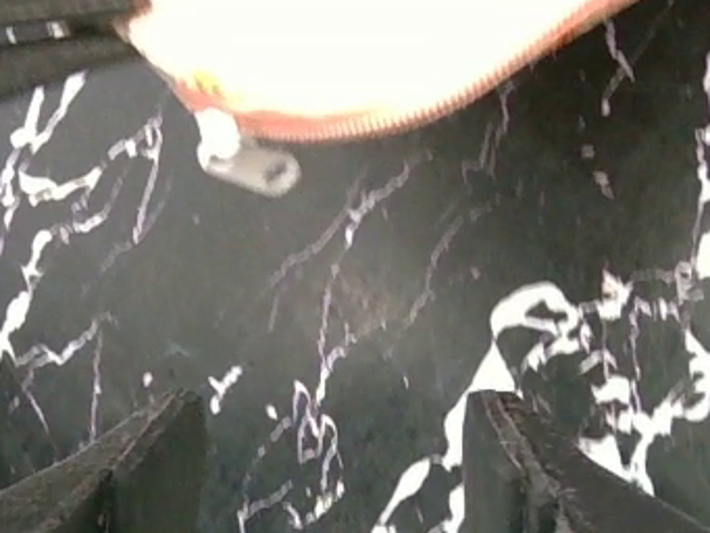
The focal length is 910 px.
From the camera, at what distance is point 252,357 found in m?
0.263

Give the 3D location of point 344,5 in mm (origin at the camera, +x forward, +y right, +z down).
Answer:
(121, -1, -34)

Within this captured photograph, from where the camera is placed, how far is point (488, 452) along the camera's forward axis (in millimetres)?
123

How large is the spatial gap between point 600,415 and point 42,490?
14.2 centimetres

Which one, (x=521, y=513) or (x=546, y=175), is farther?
(x=546, y=175)

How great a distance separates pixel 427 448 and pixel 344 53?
13.2 centimetres

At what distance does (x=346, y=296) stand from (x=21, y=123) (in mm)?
163

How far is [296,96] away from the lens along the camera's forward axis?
12.5 cm

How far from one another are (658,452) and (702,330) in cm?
2.9

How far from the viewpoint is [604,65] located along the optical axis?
220mm

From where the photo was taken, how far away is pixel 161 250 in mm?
290

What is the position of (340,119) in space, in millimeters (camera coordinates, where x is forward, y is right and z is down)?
(126, -2, -20)

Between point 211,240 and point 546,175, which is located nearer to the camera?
point 546,175

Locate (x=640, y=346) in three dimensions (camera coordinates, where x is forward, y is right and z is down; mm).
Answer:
(204, 65, 18)

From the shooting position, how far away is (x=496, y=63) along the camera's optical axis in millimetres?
122

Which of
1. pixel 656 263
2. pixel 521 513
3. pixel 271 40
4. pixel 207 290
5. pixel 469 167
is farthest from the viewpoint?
pixel 207 290

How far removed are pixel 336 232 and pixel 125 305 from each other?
8.3cm

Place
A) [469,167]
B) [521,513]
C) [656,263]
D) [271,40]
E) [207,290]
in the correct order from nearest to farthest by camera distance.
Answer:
[521,513] → [271,40] → [656,263] → [469,167] → [207,290]

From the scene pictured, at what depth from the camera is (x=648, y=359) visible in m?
0.202

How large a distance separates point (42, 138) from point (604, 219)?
213 mm

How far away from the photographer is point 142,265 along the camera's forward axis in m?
0.294

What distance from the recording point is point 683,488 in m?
0.193

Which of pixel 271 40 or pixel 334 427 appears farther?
pixel 334 427
